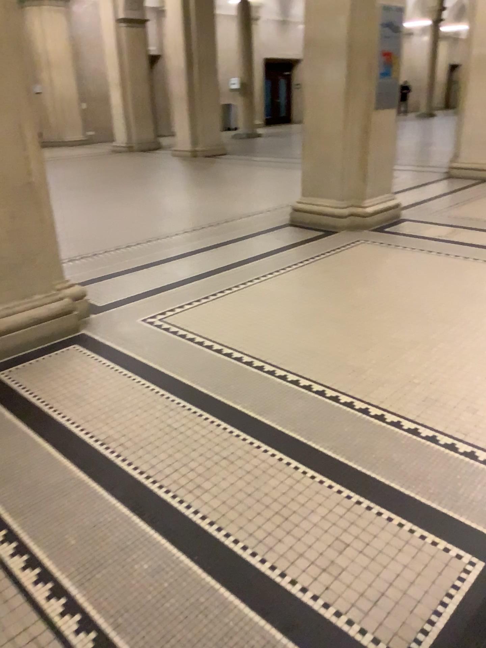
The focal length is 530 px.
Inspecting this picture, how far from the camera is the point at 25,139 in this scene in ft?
9.73

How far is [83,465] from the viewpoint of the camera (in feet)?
6.97

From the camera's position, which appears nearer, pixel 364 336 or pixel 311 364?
pixel 311 364

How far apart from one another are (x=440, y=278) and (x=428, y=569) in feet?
9.26

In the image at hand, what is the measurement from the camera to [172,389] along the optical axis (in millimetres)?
2664

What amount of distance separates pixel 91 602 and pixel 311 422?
1164 millimetres

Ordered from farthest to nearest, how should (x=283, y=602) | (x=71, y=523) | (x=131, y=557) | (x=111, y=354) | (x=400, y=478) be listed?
(x=111, y=354) → (x=400, y=478) → (x=71, y=523) → (x=131, y=557) → (x=283, y=602)

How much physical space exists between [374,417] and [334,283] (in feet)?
5.97

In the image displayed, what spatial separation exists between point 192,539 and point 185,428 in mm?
655

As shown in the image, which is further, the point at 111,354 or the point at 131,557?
the point at 111,354

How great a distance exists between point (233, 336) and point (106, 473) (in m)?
1.33

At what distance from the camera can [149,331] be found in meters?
3.32

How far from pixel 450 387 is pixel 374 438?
0.59 m

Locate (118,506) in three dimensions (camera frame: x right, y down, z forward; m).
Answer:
(-0.44, 0.68, 1.90)

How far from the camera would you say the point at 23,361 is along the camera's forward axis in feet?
9.88

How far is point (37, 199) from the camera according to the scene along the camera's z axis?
3156 millimetres

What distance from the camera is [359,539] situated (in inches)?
68.1

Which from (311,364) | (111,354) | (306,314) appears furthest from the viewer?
(306,314)

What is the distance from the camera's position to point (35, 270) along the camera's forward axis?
3.23m

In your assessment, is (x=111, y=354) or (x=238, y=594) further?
(x=111, y=354)

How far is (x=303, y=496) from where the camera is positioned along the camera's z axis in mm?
1932

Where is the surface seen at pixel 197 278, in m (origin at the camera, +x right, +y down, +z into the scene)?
(-0.35, -0.31, 4.24)

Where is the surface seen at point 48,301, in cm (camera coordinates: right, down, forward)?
(-119, -10, 328)
